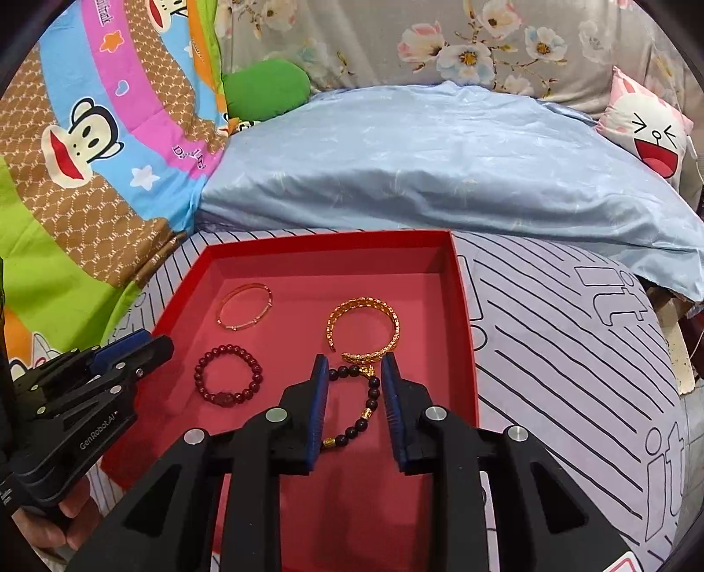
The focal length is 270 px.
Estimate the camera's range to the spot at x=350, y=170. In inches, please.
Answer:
I'd estimate 14 in.
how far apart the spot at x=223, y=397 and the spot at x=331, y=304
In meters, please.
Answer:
Best guess: 0.12 m.
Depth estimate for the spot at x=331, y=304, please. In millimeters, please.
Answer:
238 mm, roughly.
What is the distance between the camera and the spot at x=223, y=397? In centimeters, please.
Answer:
Somewhere near 19 cm.
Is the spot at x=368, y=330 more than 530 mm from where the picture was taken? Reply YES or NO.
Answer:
NO
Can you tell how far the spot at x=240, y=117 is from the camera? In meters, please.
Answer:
About 0.73 m from the camera.
